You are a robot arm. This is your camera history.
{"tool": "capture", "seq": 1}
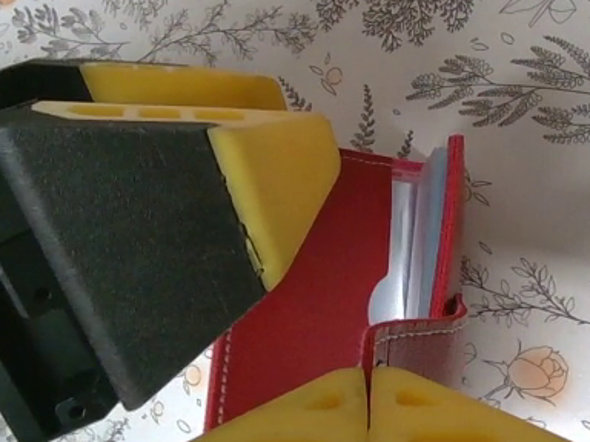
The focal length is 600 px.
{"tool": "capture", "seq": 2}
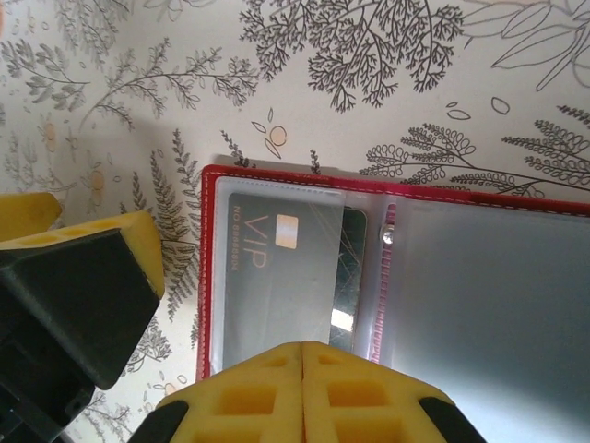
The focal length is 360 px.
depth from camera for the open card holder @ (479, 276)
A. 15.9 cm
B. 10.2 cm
B
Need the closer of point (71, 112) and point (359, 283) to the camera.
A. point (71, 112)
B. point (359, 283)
B
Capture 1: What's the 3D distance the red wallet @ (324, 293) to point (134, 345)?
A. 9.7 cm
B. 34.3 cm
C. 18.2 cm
A
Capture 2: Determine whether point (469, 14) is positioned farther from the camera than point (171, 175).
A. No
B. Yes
A
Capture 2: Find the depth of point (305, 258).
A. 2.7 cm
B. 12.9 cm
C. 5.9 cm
B
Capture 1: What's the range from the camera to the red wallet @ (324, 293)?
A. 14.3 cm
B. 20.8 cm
B
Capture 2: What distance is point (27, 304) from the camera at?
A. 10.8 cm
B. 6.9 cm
A
